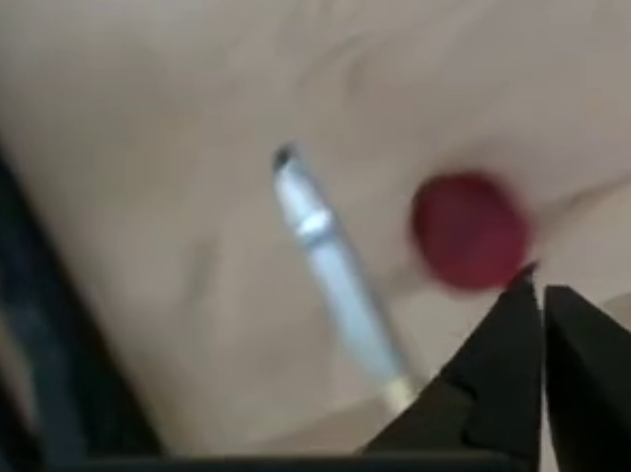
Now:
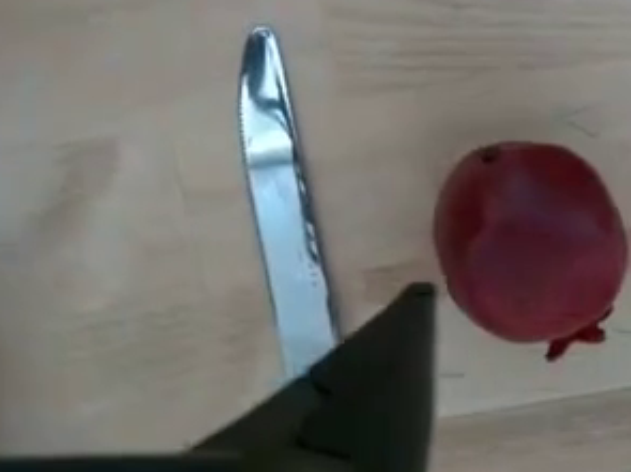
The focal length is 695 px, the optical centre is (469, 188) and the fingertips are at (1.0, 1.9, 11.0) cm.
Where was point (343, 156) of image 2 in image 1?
[355, 202]
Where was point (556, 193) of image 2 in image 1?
[469, 202]
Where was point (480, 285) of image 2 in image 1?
[440, 264]
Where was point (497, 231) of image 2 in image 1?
[438, 232]
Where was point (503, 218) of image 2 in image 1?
[440, 224]
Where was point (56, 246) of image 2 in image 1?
[200, 302]
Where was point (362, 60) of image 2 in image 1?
[350, 141]
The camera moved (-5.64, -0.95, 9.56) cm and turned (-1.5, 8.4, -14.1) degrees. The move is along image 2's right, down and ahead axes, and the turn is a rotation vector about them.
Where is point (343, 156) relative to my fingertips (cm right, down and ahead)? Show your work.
Match in image 1: (355, 202)
Lens distortion: small
Corrected for the turn = (355, 202) rotated by (1.5, -8.4, 14.1) degrees = (250, 142)
Parallax in x = 250 - 343 = -93 px
Pixels from centre = 250 - 469 = -219 px
Depth = (focal length · move right - pixels from centre · move ahead) / parallax = (695 · (-5.64) - (-219) · 9.56) / (-93) = (-3919.8 - (-2093.64)) / (-93) = -1826.16 / (-93) = 19.6 cm
Right of the camera = (x - centre x) · depth / focal length = (343 - 469) · 19.6 / 695 = -3.6 cm
Down from the camera = (y - centre y) · depth / focal length = (156 - 188) · 19.6 / 695 = -0.9 cm
From the fingertips = (right, down, depth) - fingertips = (-3.6, -0.9, 19.6) - (1.0, 1.9, 11.0) = (-4.6, -2.8, 8.6) cm
Would the fingertips close on that exact spot? no
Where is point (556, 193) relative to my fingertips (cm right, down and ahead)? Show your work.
Match in image 1: (469, 202)
Lens distortion: small
Corrected for the turn = (469, 202) rotated by (1.5, -8.4, 14.1) degrees = (366, 171)
Parallax in x = 366 - 556 = -190 px
Pixels from centre = 366 - 469 = -103 px
Depth = (focal length · move right - pixels from centre · move ahead) / parallax = (695 · (-5.64) - (-103) · 9.56) / (-190) = (-3919.8 - (-984.68)) / (-190) = -2935.12 / (-190) = 15.4 cm
Right of the camera = (x - centre x) · depth / focal length = (556 - 469) · 15.4 / 695 = 1.9 cm
Down from the camera = (y - centre y) · depth / focal length = (193 - 188) · 15.4 / 695 = 0.1 cm
From the fingertips = (right, down, depth) - fingertips = (1.9, 0.1, 15.4) - (1.0, 1.9, 11.0) = (0.9, -1.8, 4.4) cm
Would the fingertips close on that exact spot? no
